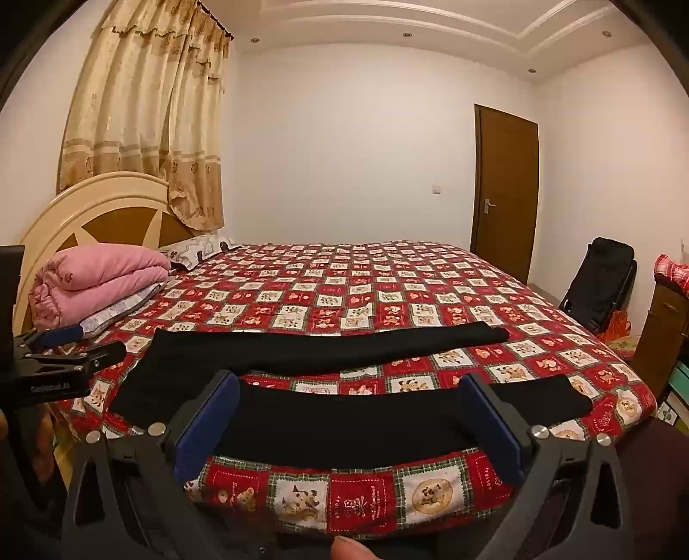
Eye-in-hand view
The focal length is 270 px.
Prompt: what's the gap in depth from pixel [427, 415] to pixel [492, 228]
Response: About 2.13 m.

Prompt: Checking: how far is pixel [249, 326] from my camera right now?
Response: About 0.64 m.

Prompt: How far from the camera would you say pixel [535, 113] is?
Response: About 1.95 m.

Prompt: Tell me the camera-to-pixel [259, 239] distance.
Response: About 2.52 m.

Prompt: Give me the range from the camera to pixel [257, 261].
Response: About 1.27 m.

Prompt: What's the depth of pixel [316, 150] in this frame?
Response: About 2.24 m.

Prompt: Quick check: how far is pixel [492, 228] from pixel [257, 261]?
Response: About 2.41 m.

